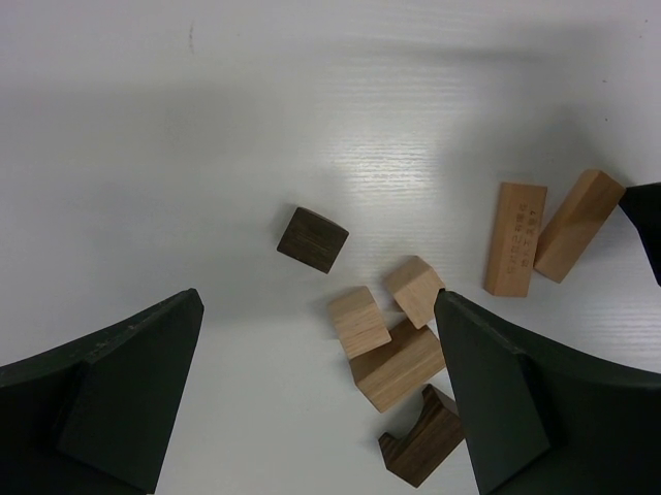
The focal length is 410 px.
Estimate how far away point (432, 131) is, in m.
0.253
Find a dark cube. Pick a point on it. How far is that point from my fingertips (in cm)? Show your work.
Where the fingertips would meet: pixel (316, 298), depth ≈ 14.9 cm
Dark cube: pixel (312, 237), depth ≈ 24.4 cm
Forward = object depth − fingertip depth = 24.4 − 14.9 = 9.5 cm
Right of the fingertips ≈ -0.6 cm
Down from the fingertips ≈ -2.5 cm
Total distance = √(forward² + right² + down²) = √(9.5² + (-0.6)² + (-2.5)²) = 9.8 cm
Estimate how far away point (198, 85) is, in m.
0.234
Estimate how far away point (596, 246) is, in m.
0.282
